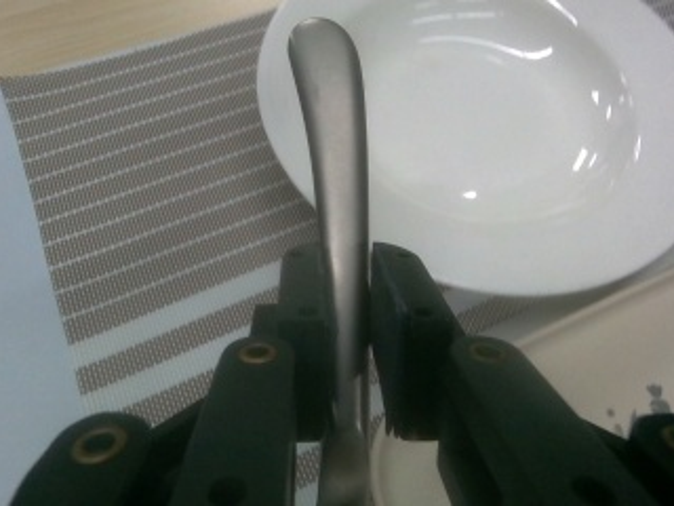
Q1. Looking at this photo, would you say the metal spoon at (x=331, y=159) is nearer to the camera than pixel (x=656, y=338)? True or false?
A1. True

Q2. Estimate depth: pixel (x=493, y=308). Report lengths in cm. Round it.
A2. 21 centimeters

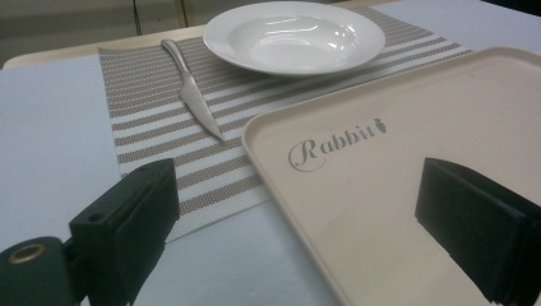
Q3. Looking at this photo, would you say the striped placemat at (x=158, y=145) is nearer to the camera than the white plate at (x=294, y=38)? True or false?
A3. True

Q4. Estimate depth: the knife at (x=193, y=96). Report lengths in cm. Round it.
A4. 28 centimeters

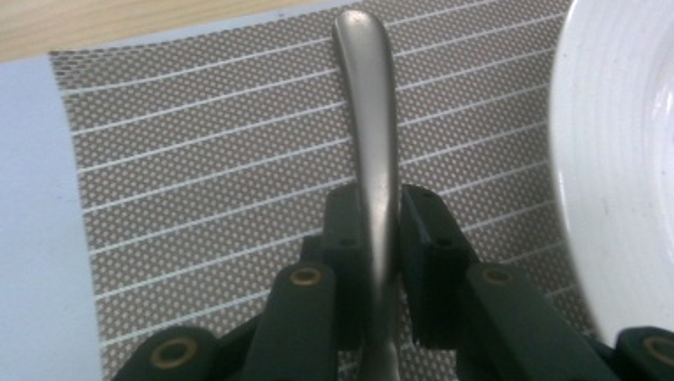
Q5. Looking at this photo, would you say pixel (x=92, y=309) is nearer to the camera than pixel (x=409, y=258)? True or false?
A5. False

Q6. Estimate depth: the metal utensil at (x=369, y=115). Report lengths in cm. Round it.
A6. 10 centimeters

